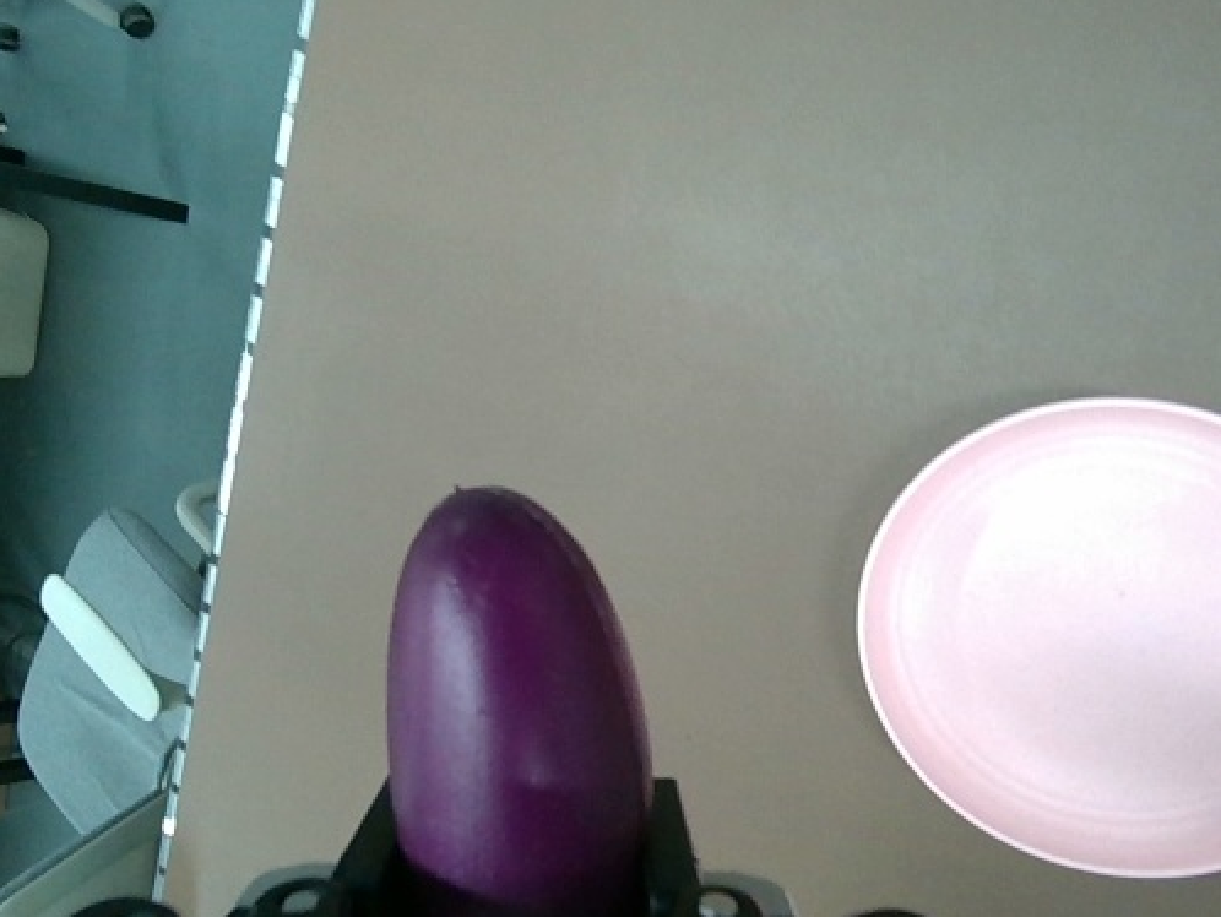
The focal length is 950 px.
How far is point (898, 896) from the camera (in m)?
0.46
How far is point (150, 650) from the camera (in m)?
1.24
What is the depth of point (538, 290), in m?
0.53
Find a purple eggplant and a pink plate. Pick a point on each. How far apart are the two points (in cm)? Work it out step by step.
Purple eggplant: at (516, 709), depth: about 11.9 cm
Pink plate: at (1114, 611), depth: about 39.8 cm
Gap across the image: about 23.1 cm
Depth gap = 39.8 - 11.9 = 27.9 cm
Total distance = sqrt(gap across the image^2 + depth gap^2) = sqrt(23.1^2 + 27.9^2) = 36.2 cm
